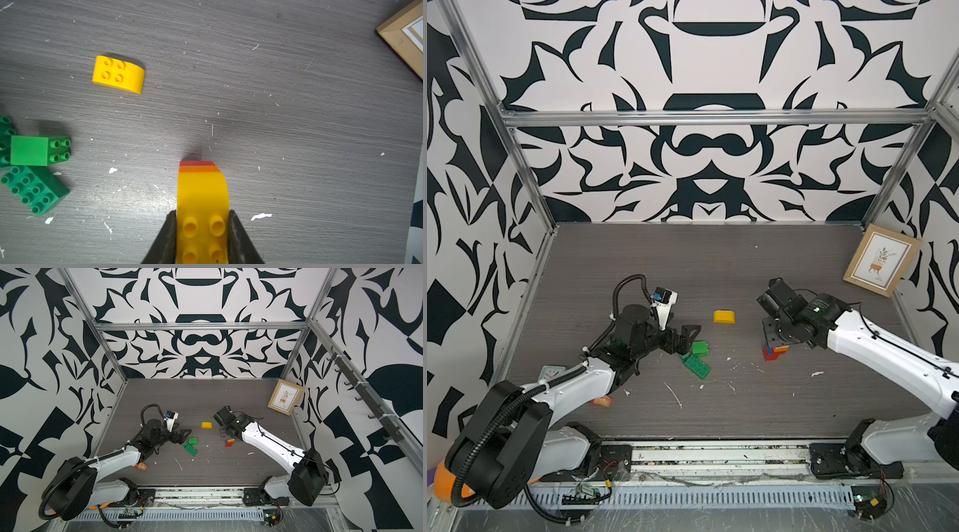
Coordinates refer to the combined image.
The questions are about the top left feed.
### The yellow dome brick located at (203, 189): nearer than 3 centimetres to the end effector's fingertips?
yes

